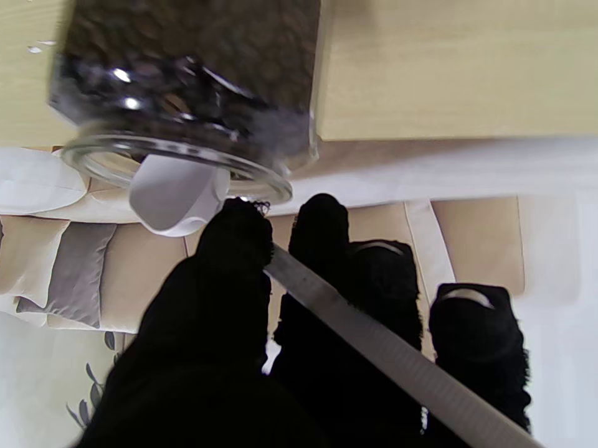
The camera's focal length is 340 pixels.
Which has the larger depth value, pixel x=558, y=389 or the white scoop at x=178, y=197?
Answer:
pixel x=558, y=389
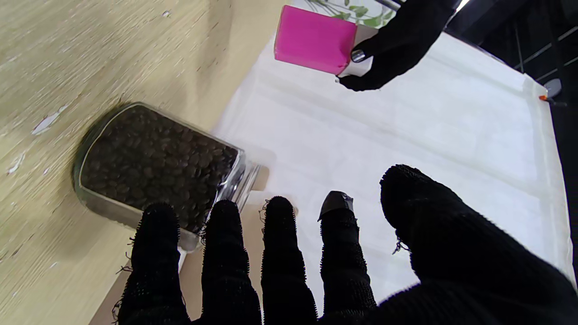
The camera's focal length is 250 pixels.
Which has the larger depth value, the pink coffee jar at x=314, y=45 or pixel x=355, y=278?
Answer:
pink coffee jar at x=314, y=45
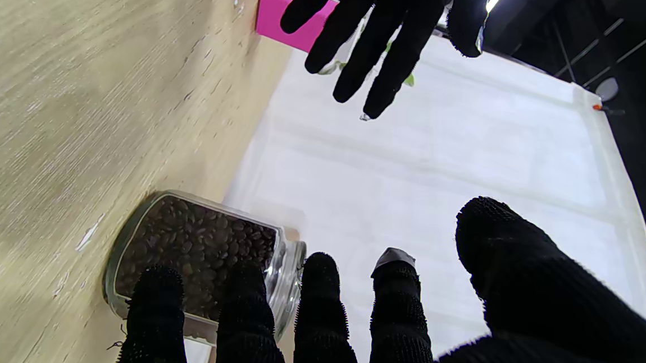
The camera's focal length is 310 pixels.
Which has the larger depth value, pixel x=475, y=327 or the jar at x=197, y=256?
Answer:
pixel x=475, y=327
